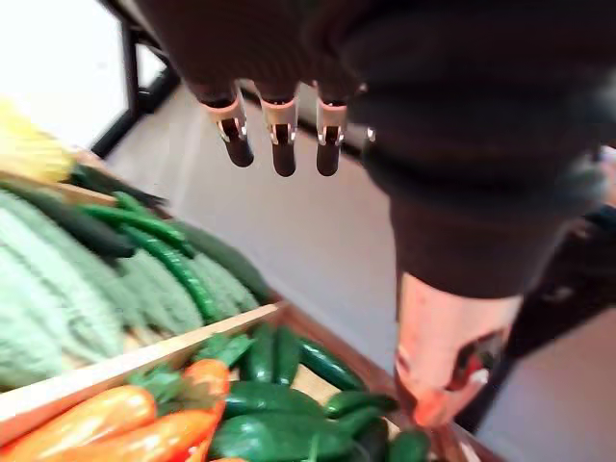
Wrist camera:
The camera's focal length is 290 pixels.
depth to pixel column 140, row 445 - 20cm
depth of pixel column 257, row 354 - 42cm
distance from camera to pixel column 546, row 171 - 6cm
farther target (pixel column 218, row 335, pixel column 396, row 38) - pixel column 218, row 335
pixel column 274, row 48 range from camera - 7cm
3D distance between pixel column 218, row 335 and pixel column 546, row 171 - 38cm
